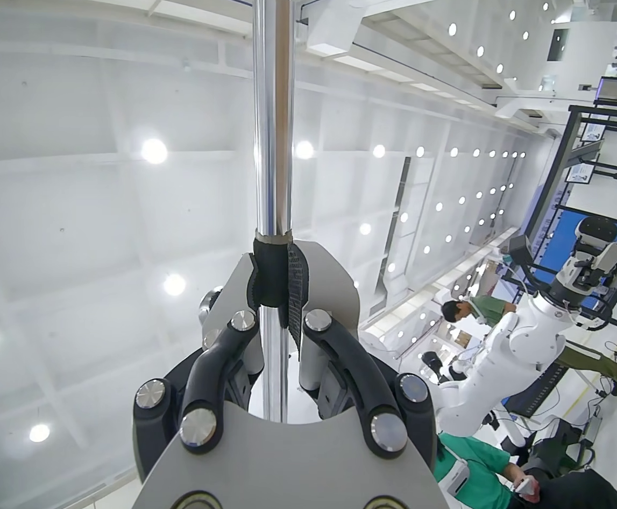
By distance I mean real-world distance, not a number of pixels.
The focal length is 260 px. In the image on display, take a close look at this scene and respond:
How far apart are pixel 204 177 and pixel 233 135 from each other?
63.3cm

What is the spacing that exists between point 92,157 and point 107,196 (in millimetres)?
396

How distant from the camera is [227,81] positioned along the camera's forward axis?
295.1 centimetres

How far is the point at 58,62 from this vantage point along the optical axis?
205.8cm

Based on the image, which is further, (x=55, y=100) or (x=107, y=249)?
(x=107, y=249)

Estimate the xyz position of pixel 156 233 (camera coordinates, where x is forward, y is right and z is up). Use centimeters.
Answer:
(298.5, -182.7, 21.9)

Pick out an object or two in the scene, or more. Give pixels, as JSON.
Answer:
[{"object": "chrome rod", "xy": [271, 137]}]

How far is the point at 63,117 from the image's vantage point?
86.40 inches

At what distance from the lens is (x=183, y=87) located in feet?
8.930

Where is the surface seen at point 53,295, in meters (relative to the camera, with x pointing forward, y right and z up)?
(2.509, -2.652, -0.427)

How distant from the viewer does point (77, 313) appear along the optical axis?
2.704 meters

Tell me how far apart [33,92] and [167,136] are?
3.691ft

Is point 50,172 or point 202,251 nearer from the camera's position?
point 50,172

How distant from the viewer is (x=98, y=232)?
8.600ft

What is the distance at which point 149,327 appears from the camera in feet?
10.681

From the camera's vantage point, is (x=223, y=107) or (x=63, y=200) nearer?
(x=63, y=200)

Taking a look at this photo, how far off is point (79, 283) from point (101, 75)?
6.935 feet

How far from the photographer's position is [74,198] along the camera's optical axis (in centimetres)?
241.2
